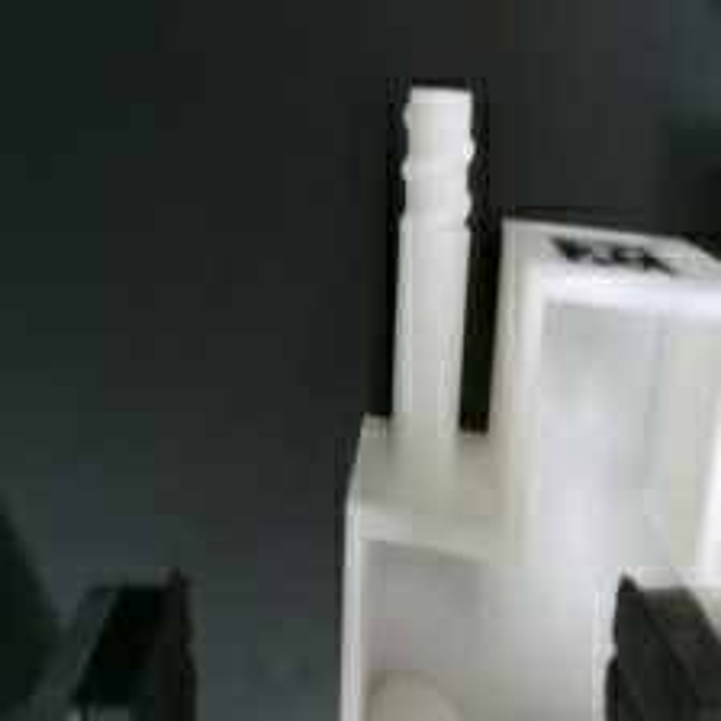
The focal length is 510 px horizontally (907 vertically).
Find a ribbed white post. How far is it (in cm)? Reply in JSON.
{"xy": [442, 243], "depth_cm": 10.2}
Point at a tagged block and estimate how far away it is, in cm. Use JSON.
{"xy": [613, 355], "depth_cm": 12.0}
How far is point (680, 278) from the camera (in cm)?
9.1
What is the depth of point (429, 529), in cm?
10.2
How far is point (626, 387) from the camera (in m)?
0.121
